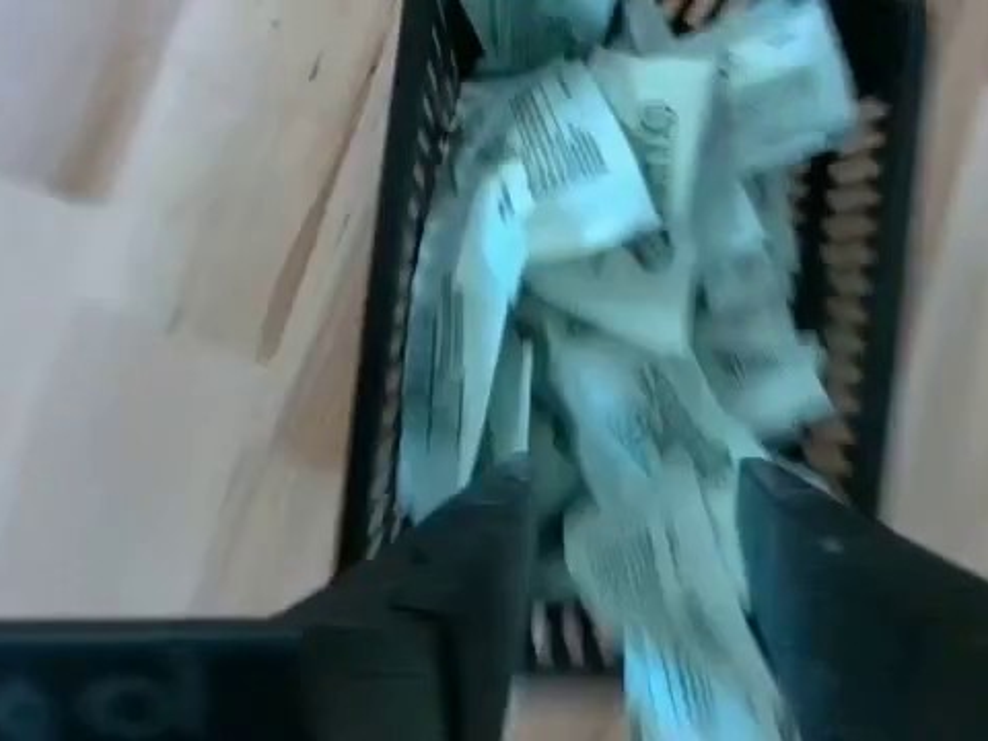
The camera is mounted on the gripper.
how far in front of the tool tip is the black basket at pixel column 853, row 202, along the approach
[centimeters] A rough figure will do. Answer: 7 cm
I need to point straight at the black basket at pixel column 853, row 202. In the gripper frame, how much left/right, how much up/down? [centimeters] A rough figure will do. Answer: 6 cm right / 4 cm up
